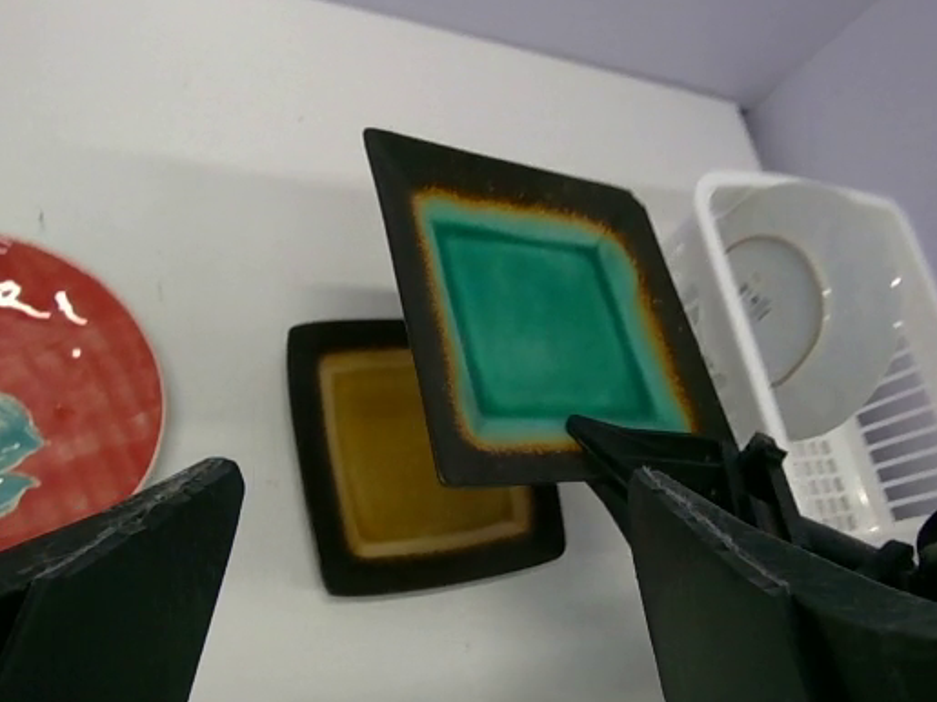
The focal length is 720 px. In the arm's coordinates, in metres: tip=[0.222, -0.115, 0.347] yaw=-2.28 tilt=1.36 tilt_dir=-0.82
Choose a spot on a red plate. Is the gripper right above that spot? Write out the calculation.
Red plate: at (48, 339)
Where the gripper would land: (187, 643)
Gap right in the picture ~ -0.112 m
Gap up in the picture ~ 0.166 m
Picture right, in the arm's axes = (cos(yaw), sin(yaw)) = (cos(-2.28), sin(-2.28)) = (-0.651, -0.759)
Picture up, in the arm's axes = (-sin(yaw), cos(yaw)) = (0.759, -0.651)
Move = gap right * picture right + gap up * picture up = -0.112 * (-0.651, -0.759) + 0.166 * (0.759, -0.651) = (0.199, -0.023) m
Target = tip + move = (0.222, -0.115) + (0.199, -0.023) = (0.421, -0.138) m
Length of the move = sqrt(0.199**2 + (-0.023)**2) = 0.200 m
Lined up (within 0.02 m)? 0.200 >= 0.02, so no
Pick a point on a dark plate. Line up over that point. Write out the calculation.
Dark plate: at (395, 530)
Where the gripper would land: (187, 643)
Gap right in the picture ~ 0.123 m
Gap up in the picture ~ 0.082 m
Picture right, in the arm's axes = (cos(yaw), sin(yaw)) = (cos(-2.28), sin(-2.28)) = (-0.651, -0.759)
Picture up, in the arm's axes = (-sin(yaw), cos(yaw)) = (0.759, -0.651)
Move = gap right * picture right + gap up * picture up = 0.123 * (-0.651, -0.759) + 0.082 * (0.759, -0.651) = (-0.018, -0.147) m
Target = tip + move = (0.222, -0.115) + (-0.018, -0.147) = (0.204, -0.262) m
Length of the move = sqrt((-0.018)**2 + (-0.147)**2) = 0.148 m
Lined up before the move (within 0.02 m)? 0.148 >= 0.02, so no
